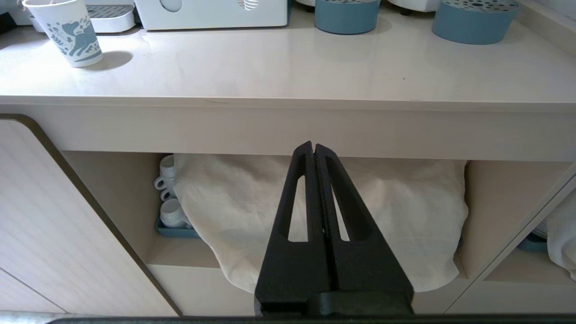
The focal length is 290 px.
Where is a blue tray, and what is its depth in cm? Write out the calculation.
Location: (168, 232)
Edges: (155, 224), (194, 237)
Apparent span = sqrt((194 - 155)^2 + (237 - 224)^2) = 41 px
True span: about 10.9 cm
Depth = focal length * true span / apparent span = 290 * 10.9 / 41 = 77.1 cm
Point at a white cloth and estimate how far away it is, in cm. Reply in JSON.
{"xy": [228, 185], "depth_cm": 70.7}
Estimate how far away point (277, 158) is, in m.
0.698
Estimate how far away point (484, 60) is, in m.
0.444
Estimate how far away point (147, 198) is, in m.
0.744
